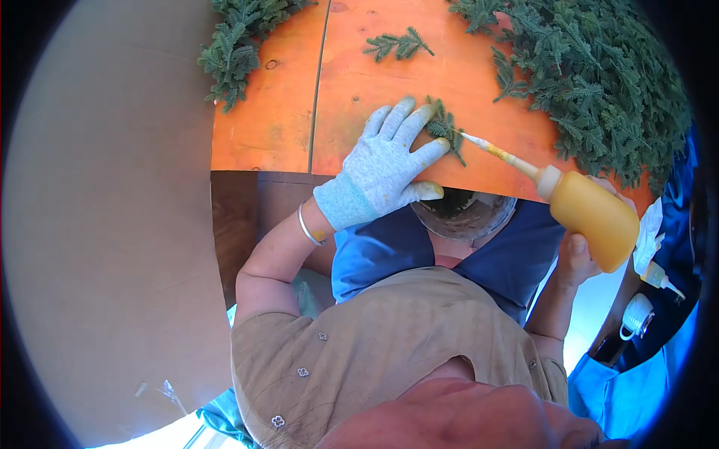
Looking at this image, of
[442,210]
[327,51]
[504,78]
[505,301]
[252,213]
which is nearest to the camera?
[504,78]

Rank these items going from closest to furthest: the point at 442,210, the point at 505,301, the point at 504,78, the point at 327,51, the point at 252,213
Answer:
1. the point at 504,78
2. the point at 327,51
3. the point at 505,301
4. the point at 442,210
5. the point at 252,213

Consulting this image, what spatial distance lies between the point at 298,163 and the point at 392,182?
0.454ft

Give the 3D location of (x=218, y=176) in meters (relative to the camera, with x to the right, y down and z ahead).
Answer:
(-0.369, -0.117, 0.536)

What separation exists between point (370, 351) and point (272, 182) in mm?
777

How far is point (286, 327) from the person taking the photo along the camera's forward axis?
23.0cm

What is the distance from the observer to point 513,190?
251mm

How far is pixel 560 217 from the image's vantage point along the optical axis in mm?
127

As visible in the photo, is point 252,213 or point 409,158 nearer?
point 409,158

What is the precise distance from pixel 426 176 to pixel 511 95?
0.16m

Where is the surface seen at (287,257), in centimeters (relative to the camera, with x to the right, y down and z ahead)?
(-9.2, 5.1, 29.9)

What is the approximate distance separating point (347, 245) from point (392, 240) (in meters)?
0.09

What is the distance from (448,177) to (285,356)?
0.883 ft

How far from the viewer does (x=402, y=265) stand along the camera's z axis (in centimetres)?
42.7

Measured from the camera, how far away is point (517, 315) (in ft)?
1.22

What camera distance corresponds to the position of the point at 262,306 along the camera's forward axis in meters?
0.25

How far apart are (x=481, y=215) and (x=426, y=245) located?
0.666 feet

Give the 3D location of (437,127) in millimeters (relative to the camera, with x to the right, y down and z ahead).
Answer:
(96, -110, 248)

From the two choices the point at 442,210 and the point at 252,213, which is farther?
the point at 252,213

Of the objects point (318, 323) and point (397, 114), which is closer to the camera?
point (397, 114)

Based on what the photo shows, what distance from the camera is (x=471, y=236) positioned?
47.1cm

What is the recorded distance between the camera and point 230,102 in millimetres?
291

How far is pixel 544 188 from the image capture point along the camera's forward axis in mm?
136
